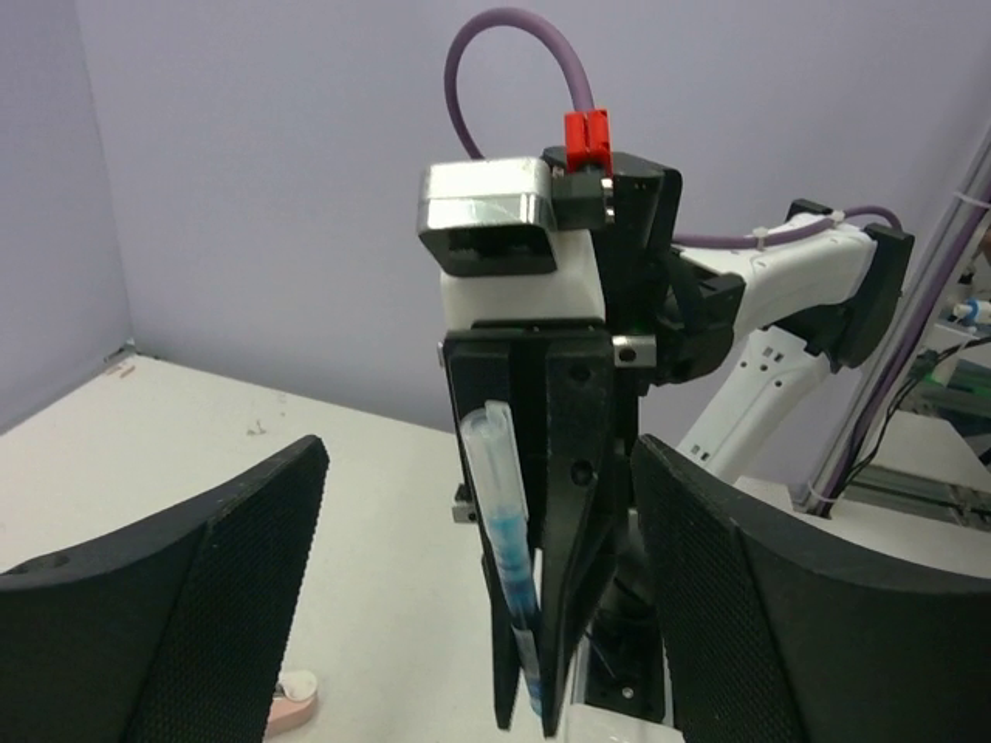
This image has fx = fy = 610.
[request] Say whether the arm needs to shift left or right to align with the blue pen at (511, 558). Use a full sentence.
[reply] Aligning the TCP with the blue pen at (511, 558) requires a shift to the right.
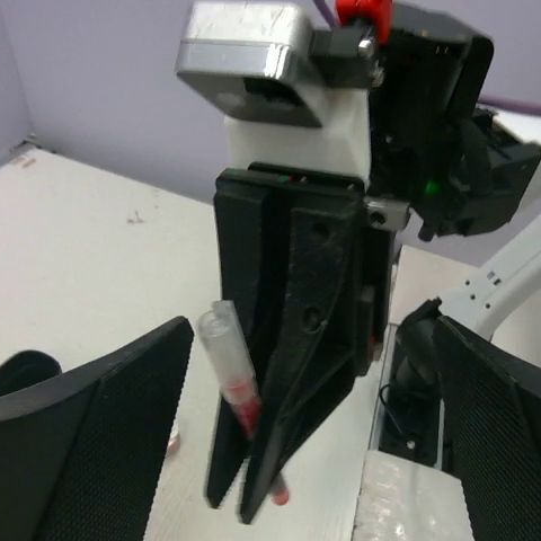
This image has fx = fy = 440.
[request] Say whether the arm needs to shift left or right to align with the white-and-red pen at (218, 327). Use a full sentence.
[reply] Aligning the TCP with the white-and-red pen at (218, 327) requires a shift to the left.
